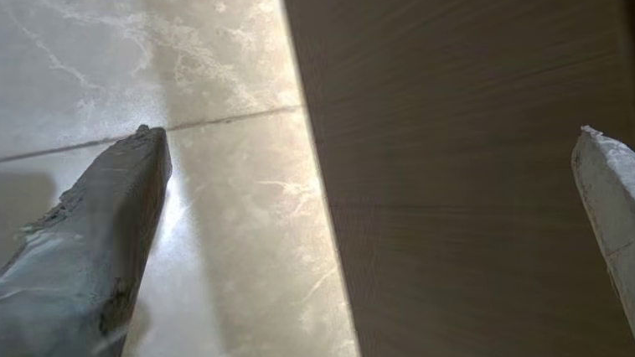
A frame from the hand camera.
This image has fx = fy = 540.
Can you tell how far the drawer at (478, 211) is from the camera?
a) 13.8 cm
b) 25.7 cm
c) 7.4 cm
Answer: b
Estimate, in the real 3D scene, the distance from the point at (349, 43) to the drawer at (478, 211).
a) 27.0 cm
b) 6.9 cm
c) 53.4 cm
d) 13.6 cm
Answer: d
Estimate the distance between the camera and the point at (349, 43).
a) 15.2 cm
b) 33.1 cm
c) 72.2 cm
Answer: b
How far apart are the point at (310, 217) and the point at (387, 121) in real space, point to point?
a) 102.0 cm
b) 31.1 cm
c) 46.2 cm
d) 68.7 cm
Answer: b
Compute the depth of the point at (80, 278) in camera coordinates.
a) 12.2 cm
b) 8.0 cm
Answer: b
